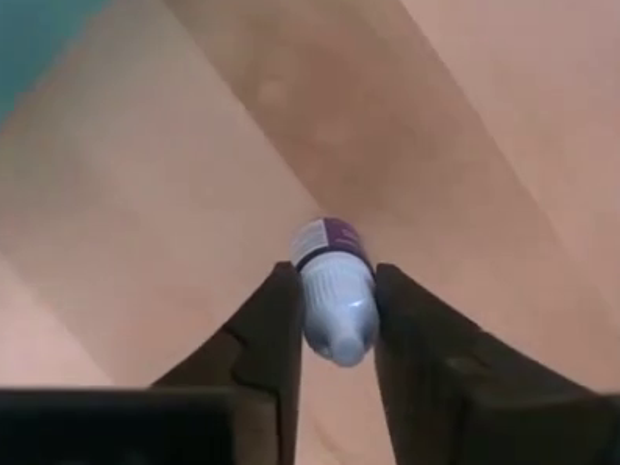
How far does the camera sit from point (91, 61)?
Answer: 13.6cm
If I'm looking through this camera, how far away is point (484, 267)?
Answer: 15.2cm
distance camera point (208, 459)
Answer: 3.7cm
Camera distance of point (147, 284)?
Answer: 15.6cm
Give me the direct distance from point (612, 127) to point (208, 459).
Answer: 14.3cm
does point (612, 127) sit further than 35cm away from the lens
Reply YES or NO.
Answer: NO
